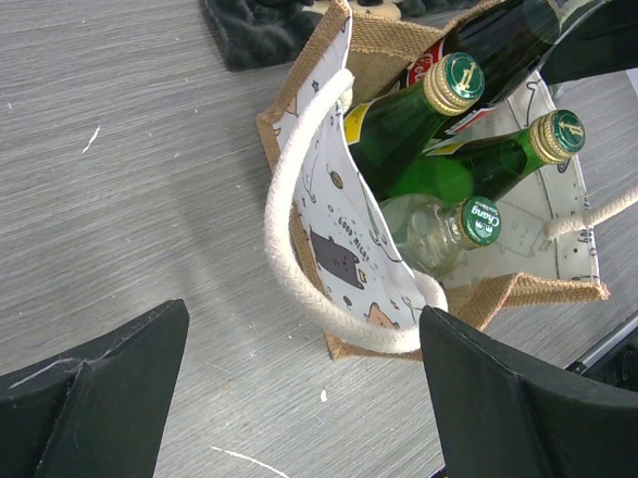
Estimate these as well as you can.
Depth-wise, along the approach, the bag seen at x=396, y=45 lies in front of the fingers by 18.7 cm.
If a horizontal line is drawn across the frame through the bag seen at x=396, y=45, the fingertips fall below it.
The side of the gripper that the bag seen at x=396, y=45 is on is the right.
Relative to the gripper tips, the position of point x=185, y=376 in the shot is lower.
